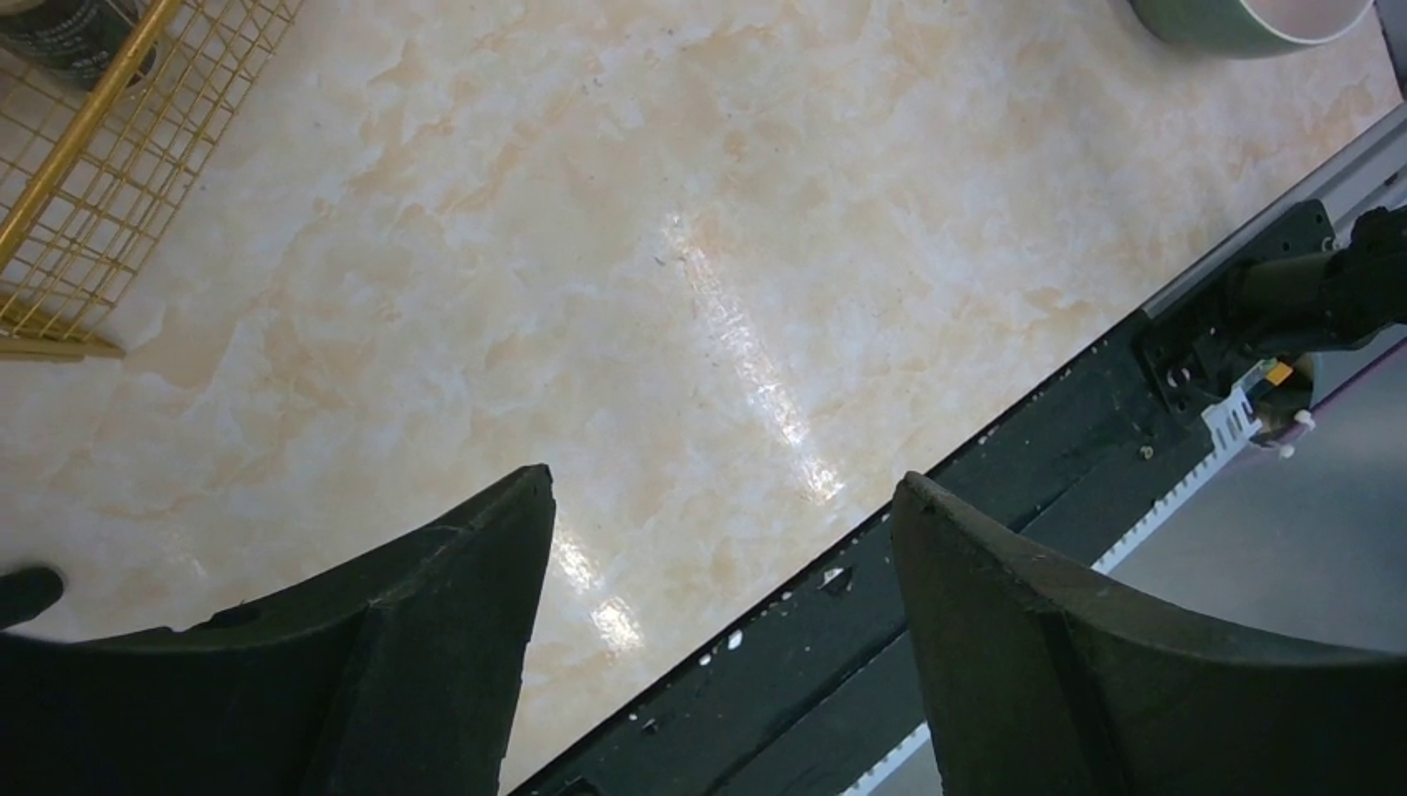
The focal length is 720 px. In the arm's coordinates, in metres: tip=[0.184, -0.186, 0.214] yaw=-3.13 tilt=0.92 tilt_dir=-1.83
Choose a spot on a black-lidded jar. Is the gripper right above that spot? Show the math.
Black-lidded jar: pixel (65, 33)
Going straight down, the gripper lands at: (574, 442)
Error right in the picture ~ -0.158 m
Error up in the picture ~ 0.124 m
Picture right, in the arm's axes = (cos(yaw), sin(yaw)) = (cos(-3.13), sin(-3.13)) = (-1.000, -0.012)
Picture up, in the arm's axes = (-sin(yaw), cos(yaw)) = (0.012, -1.000)
Move = error right * picture right + error up * picture up = -0.158 * (-1.000, -0.012) + 0.124 * (0.012, -1.000) = (0.159, -0.122) m
Goal = tip + move = (0.184, -0.186) + (0.159, -0.122) = (0.343, -0.308) m
Length of the move = sqrt(0.159**2 + (-0.122)**2) = 0.200 m
Lined up (within 0.02 m)? 0.200 >= 0.02, so no
